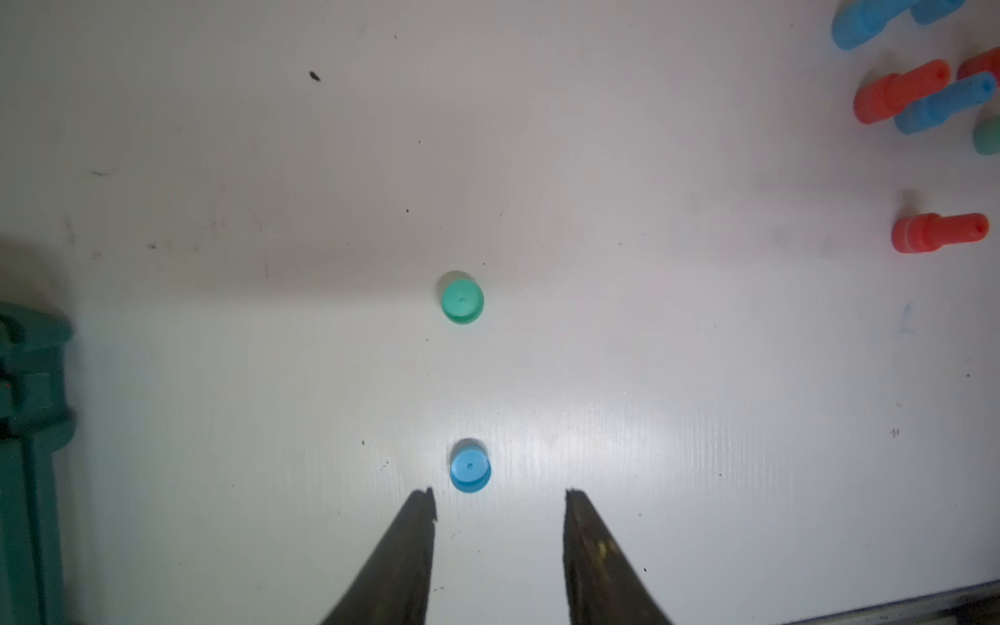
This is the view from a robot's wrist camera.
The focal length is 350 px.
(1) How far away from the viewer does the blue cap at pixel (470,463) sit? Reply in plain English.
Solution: From the viewpoint of this photo, the blue cap at pixel (470,463) is 8.8 in away.
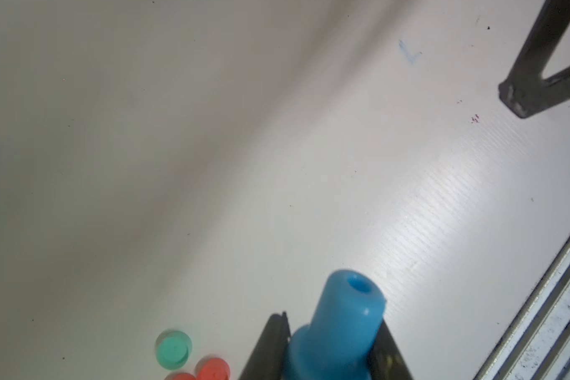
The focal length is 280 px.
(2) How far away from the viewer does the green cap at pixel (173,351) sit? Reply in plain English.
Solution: From the viewpoint of this photo, the green cap at pixel (173,351) is 9.3 in away.
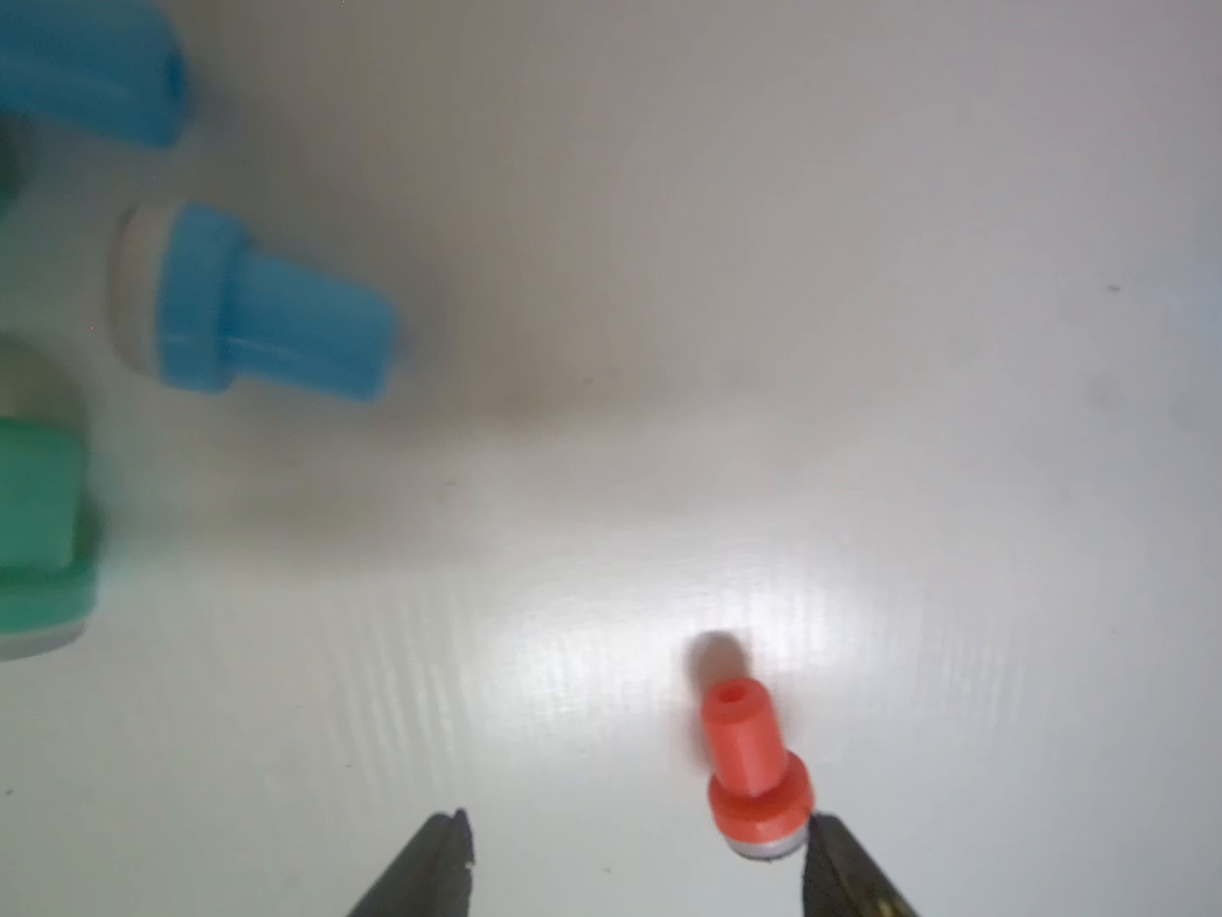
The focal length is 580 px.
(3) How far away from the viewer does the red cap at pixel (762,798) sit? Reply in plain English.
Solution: From the viewpoint of this photo, the red cap at pixel (762,798) is 5.6 in away.
